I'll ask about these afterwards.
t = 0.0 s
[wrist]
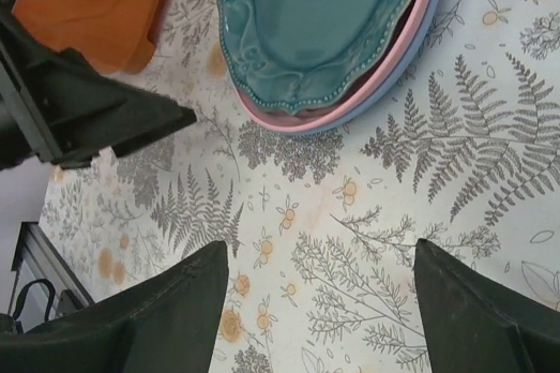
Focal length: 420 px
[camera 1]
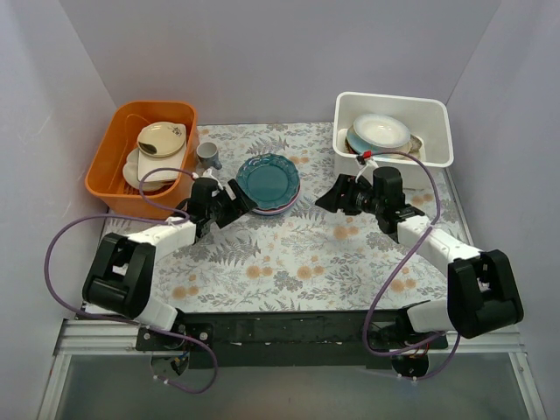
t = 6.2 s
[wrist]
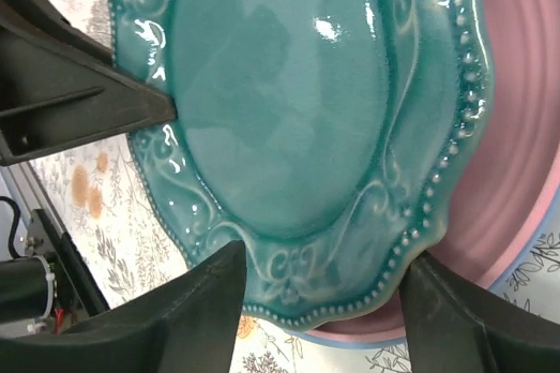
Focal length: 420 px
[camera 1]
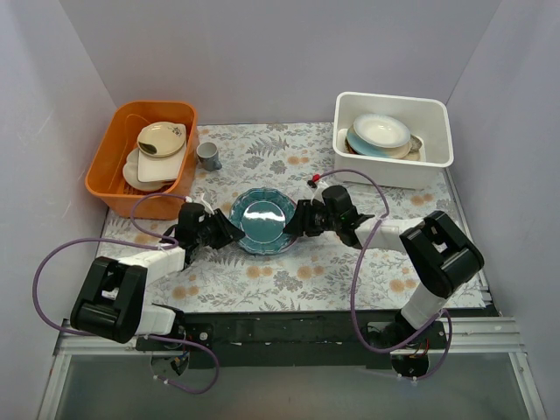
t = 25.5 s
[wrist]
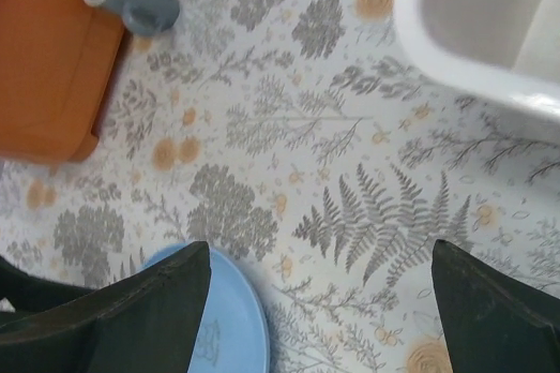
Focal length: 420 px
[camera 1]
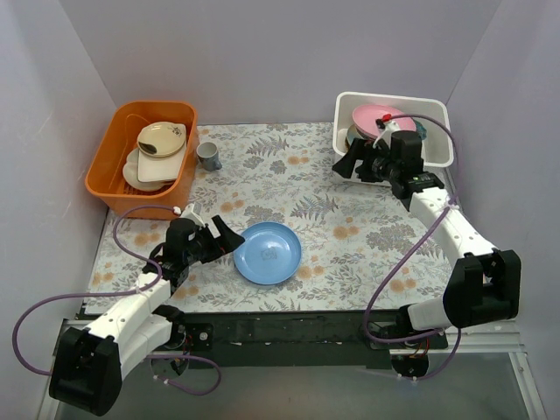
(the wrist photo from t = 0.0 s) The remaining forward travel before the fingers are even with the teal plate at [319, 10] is 8.3 in.
